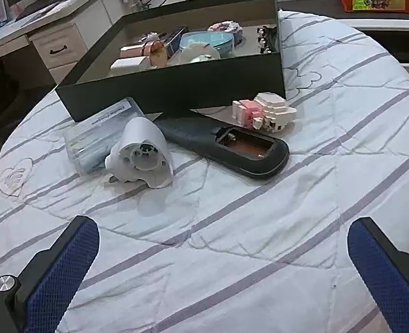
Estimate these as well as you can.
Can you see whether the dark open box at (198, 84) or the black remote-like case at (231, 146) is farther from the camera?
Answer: dark open box
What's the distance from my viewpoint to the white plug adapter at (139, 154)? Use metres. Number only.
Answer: 0.249
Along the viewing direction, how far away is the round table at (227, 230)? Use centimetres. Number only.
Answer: 21.2
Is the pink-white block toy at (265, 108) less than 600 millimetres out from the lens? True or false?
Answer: true
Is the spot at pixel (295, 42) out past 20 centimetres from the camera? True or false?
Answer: true
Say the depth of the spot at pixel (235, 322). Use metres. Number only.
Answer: 0.165
